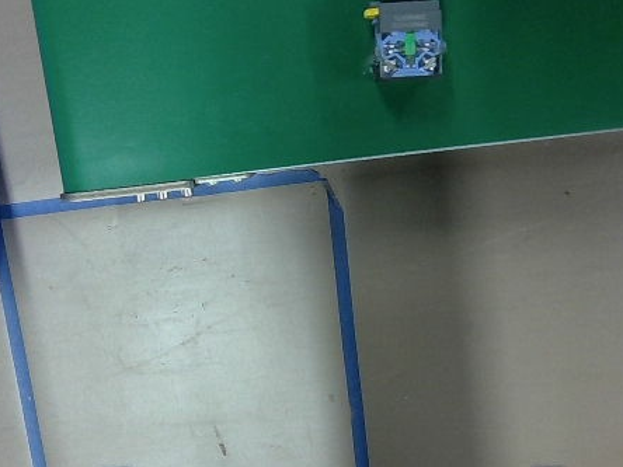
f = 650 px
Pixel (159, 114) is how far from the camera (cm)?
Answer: 37.2 centimetres.
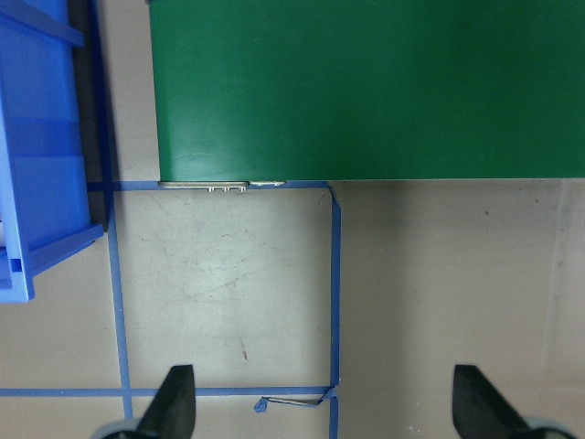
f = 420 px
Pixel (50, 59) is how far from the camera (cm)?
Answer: 37.1 centimetres.
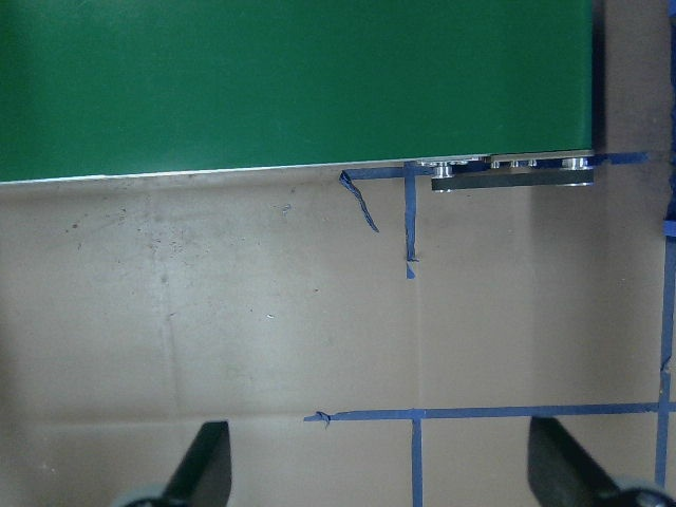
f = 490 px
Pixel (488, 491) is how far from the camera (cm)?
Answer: 49.5 centimetres.
